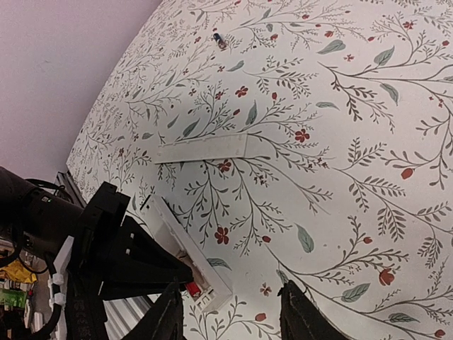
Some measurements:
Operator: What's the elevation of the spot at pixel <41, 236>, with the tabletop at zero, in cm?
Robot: It's 15.0 cm up.
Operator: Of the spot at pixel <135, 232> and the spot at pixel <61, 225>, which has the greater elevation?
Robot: The spot at pixel <61, 225> is higher.
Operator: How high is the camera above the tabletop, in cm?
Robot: It's 19.4 cm up.
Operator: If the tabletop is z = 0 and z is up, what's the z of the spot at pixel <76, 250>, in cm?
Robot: Its height is 12.7 cm.
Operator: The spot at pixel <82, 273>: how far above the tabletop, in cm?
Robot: Its height is 11.9 cm.
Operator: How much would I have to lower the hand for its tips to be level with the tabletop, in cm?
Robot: The drop is 10.5 cm.
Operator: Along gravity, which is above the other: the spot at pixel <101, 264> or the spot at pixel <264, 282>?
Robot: The spot at pixel <101, 264> is higher.
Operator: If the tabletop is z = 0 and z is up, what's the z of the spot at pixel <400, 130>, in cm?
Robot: It's 0.0 cm up.
